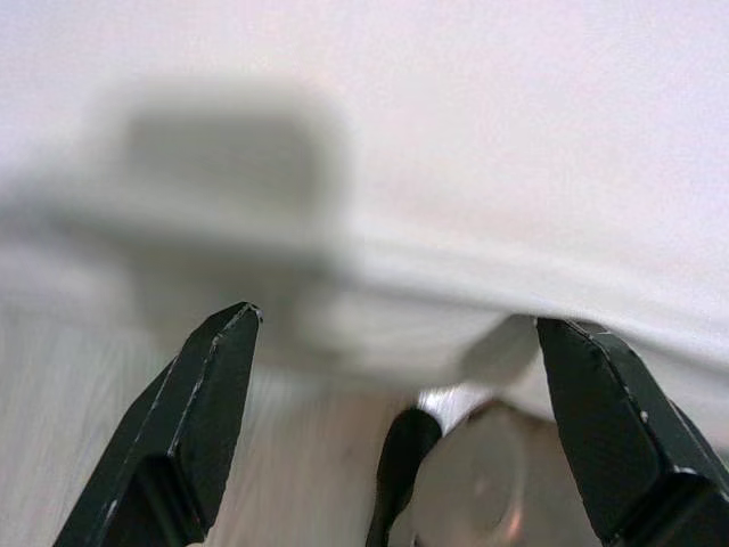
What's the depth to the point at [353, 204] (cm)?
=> about 9.9 centimeters
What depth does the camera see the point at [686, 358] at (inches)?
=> about 3.8 inches
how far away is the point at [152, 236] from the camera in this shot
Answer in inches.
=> about 3.8 inches
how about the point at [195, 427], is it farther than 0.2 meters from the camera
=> nope
